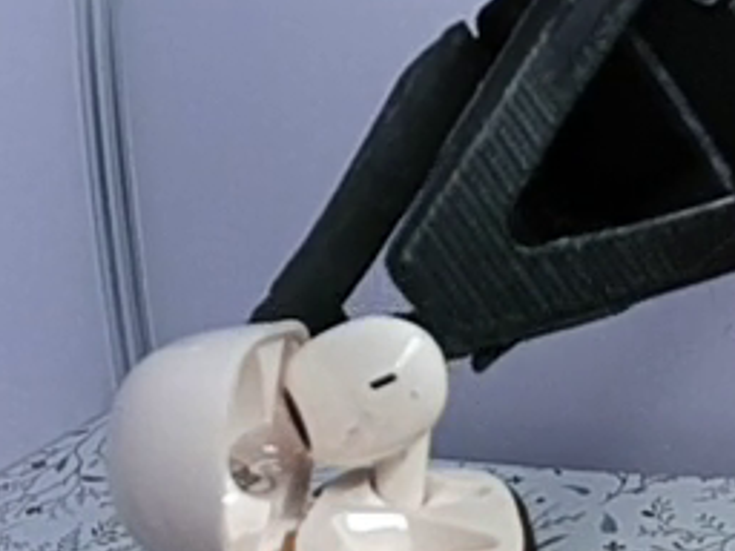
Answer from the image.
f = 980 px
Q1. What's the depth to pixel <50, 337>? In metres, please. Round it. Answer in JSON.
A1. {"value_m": 0.90}

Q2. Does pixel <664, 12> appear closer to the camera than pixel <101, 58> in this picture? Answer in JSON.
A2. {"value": true}

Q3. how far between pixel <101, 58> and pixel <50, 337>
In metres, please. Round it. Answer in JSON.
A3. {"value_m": 0.27}

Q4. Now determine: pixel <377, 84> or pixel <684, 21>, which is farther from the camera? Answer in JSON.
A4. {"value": "pixel <377, 84>"}

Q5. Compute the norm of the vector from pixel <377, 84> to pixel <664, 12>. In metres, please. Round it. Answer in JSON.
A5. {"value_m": 0.69}

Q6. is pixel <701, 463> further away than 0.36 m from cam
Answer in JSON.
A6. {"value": true}

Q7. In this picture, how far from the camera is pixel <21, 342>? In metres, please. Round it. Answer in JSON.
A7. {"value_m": 0.86}

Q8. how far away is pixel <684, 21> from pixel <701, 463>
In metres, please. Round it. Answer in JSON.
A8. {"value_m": 0.72}

